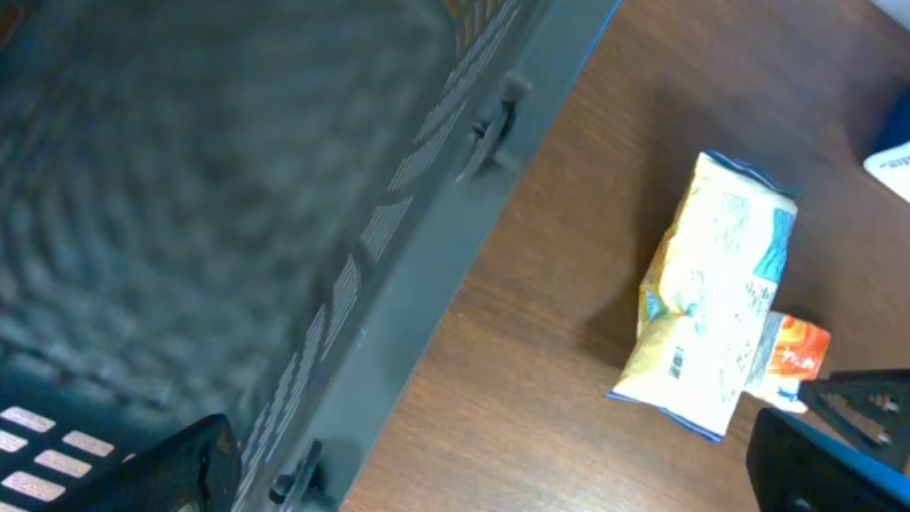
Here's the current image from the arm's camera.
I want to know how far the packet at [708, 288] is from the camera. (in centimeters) ~41.6 cm
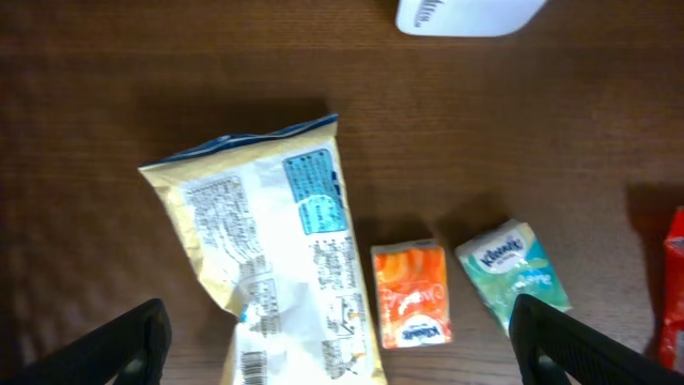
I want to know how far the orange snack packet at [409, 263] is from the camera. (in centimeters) ~25.2 cm
